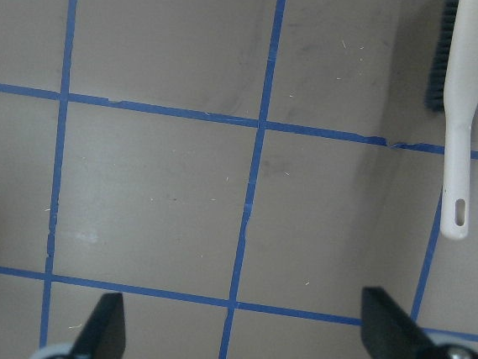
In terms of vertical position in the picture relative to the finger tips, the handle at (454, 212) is further up.
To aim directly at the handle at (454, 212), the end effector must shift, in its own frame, down.
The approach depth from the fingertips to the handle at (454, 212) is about 239 mm.
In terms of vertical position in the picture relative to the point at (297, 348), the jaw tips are further up.
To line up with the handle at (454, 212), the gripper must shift right.
